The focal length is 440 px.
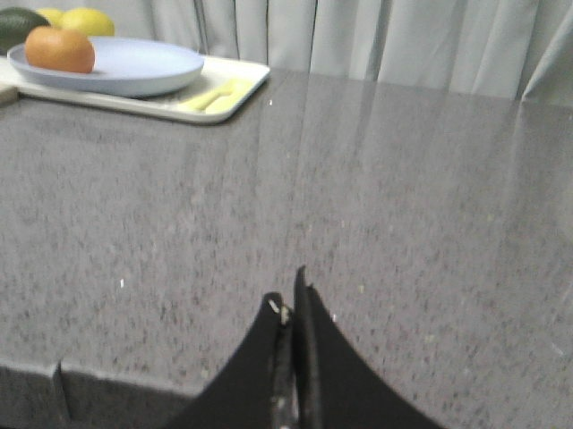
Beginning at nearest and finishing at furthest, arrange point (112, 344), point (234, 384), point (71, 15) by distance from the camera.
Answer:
point (234, 384)
point (112, 344)
point (71, 15)

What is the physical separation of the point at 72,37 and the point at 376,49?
0.437 metres

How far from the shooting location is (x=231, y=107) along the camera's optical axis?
481 mm

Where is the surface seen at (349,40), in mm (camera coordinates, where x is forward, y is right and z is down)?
(708, 105, -262)

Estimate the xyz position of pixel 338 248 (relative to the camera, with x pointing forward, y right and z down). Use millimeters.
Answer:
(289, 36, 29)

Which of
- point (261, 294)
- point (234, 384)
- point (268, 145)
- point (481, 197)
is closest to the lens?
point (234, 384)

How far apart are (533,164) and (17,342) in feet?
1.526

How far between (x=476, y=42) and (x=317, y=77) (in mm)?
244

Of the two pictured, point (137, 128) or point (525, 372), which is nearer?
point (525, 372)

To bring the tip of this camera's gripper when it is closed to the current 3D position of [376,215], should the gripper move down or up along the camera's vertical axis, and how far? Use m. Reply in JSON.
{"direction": "up", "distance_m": 0.023}

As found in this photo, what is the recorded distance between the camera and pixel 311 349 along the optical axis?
84mm

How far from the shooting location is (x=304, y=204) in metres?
0.335

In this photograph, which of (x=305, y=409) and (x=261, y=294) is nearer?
(x=305, y=409)

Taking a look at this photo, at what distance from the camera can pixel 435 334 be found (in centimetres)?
22.9

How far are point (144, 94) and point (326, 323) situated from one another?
45.4 centimetres

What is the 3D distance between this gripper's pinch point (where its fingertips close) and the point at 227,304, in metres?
0.123

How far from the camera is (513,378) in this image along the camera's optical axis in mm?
209

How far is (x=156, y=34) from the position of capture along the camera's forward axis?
30.23 inches

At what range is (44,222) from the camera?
0.283 metres

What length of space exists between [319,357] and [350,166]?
336 mm

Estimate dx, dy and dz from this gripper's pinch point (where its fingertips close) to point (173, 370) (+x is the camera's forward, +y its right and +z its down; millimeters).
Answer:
(77, -51, 41)

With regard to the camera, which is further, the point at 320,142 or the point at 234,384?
the point at 320,142

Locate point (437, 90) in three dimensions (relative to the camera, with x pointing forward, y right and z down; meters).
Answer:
(0.697, 0.241, -0.179)

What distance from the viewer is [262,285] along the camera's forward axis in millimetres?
249

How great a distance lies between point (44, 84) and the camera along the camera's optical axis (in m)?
0.472

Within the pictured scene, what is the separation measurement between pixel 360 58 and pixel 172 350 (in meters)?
0.614

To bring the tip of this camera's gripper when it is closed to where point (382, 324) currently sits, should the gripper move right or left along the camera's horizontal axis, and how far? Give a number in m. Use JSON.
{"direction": "right", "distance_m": 0.049}
